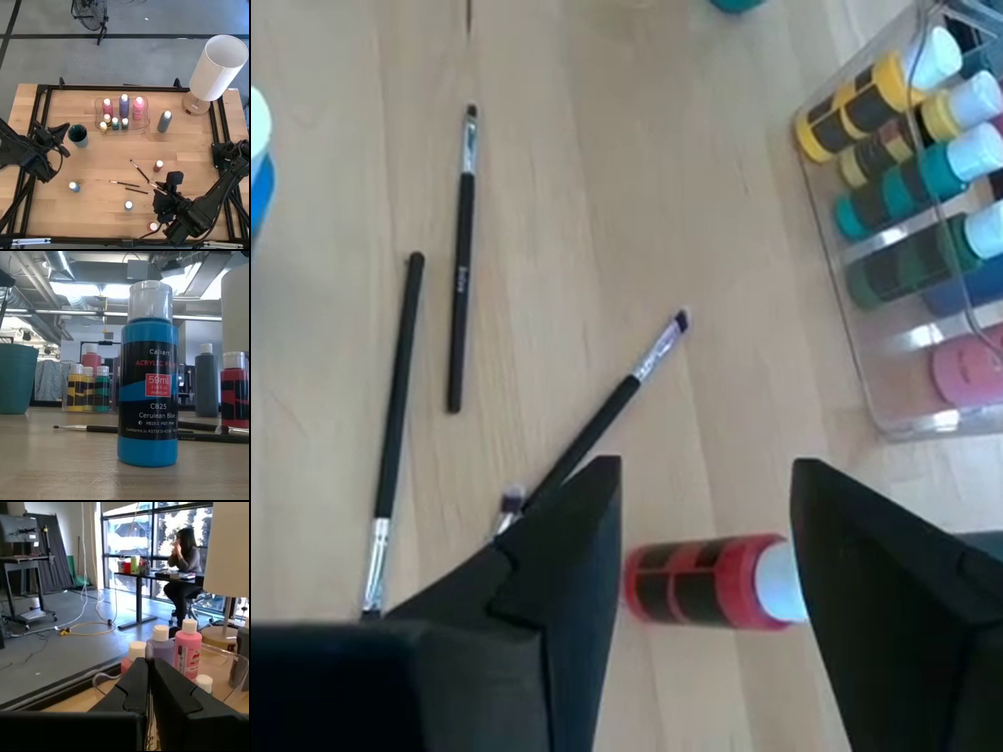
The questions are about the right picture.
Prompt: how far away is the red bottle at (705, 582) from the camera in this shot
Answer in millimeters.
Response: 247

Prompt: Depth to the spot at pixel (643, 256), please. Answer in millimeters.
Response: 343

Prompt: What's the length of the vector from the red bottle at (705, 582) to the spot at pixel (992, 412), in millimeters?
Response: 286

